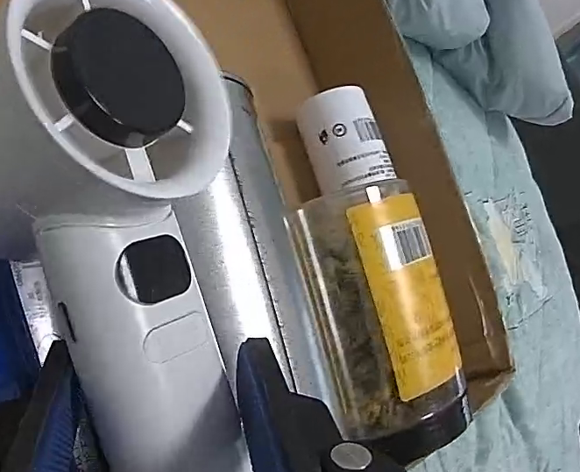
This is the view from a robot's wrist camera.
**Question:** Find the distance between pixel (376,47) and the camera.
**Answer:** 35.9 centimeters.

**Question:** closer to camera: the steel can at pixel (248,234) or the white handheld fan at pixel (124,146)?
**Answer:** The white handheld fan.

**Question:** Compute the depth of pixel (445,134) in camera coordinates.
**Answer:** 53.4 centimeters.

**Question:** Estimate how far from the lens pixel (563,389) is.
**Answer:** 55.0 centimeters.

**Question:** I'm trying to figure out if pixel (44,424) or pixel (116,401) is closer to the camera. Which?
**Answer:** Pixel (44,424).

**Question:** What's the camera's distance to pixel (89,468)?
**Answer:** 11.5 centimeters.

